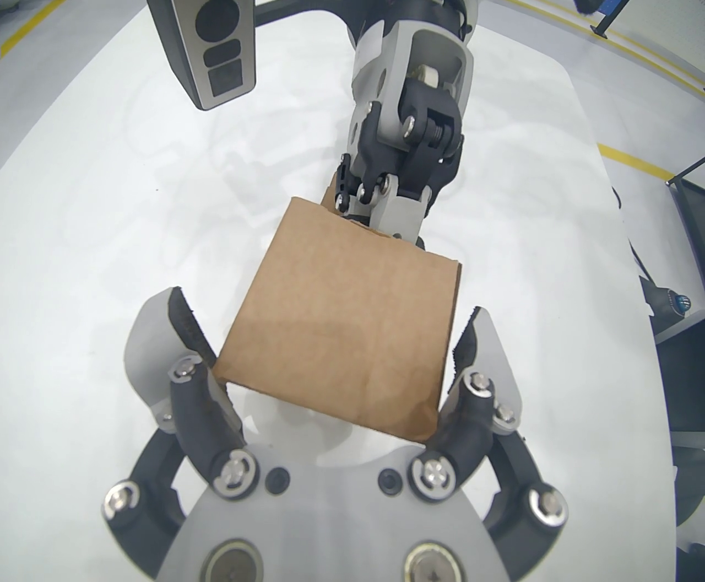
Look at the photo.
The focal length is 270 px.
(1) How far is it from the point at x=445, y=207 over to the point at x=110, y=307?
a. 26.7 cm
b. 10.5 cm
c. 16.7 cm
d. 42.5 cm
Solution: a. 26.7 cm
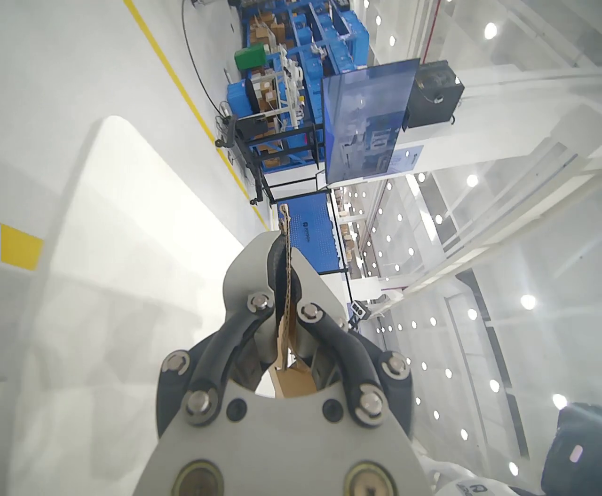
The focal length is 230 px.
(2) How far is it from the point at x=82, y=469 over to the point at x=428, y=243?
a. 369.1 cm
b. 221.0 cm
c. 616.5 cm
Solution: c. 616.5 cm
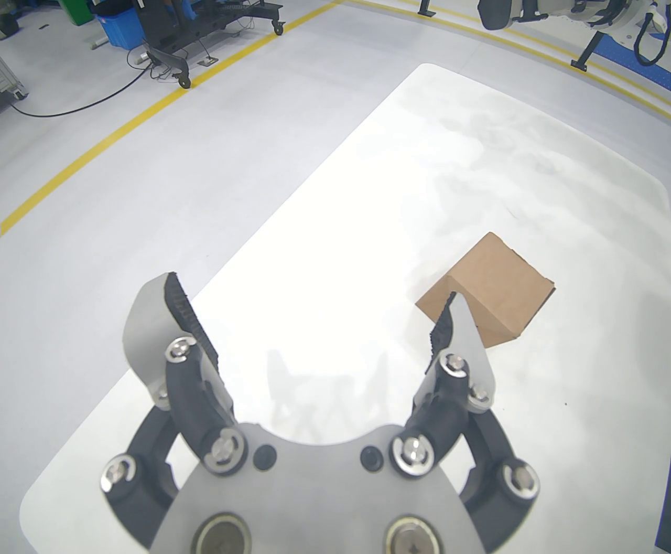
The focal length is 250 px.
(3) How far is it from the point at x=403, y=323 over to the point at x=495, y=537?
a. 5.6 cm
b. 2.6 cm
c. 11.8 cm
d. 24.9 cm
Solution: d. 24.9 cm
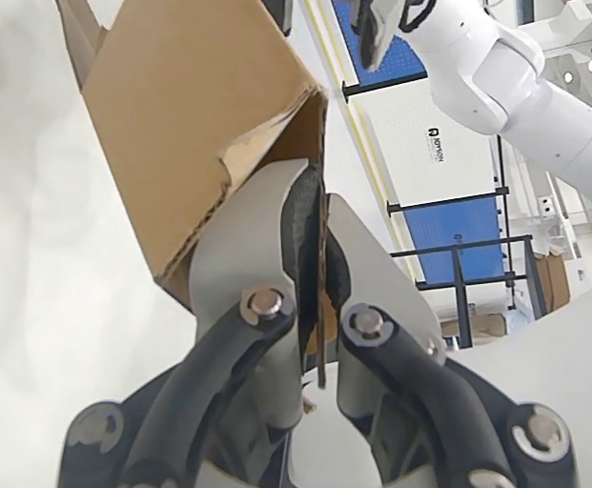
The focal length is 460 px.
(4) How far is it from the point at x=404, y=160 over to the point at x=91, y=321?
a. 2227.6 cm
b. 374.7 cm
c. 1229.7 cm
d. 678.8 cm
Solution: b. 374.7 cm
